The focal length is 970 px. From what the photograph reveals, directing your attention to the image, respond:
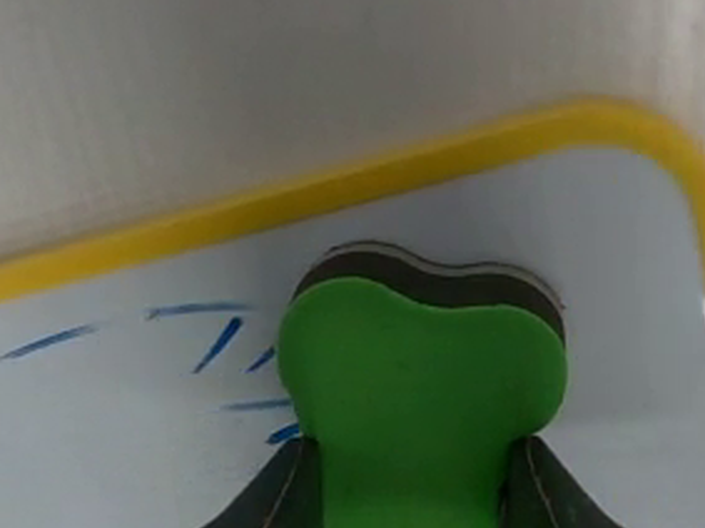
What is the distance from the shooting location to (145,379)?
0.164 m

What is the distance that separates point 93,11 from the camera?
0.142 m

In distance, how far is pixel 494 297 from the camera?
0.441ft

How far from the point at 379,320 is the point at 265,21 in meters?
0.044

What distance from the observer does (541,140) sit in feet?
0.456

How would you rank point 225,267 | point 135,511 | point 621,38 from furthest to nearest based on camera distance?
point 135,511 > point 225,267 > point 621,38

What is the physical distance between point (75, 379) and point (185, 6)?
0.066m

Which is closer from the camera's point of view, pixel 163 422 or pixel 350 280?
pixel 350 280

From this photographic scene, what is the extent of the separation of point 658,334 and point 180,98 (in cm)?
8.0

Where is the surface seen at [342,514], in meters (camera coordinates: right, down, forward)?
(-0.001, 0.037, 0.142)

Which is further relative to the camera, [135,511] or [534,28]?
[135,511]

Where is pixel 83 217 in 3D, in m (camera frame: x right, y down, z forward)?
(-0.041, -0.007, 0.155)

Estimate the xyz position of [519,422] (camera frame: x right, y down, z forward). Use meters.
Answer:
(0.023, 0.022, 0.134)

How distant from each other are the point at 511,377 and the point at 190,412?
0.060 metres

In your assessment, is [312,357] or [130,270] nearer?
[312,357]

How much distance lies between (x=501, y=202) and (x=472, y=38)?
0.024 m

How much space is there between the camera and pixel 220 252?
153 mm

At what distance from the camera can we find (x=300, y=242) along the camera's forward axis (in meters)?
0.151

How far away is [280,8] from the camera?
138mm

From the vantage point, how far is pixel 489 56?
13.6 centimetres

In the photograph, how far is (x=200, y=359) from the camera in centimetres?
16.1

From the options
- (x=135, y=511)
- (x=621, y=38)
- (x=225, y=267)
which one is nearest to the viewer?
(x=621, y=38)

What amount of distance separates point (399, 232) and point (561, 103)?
30 millimetres
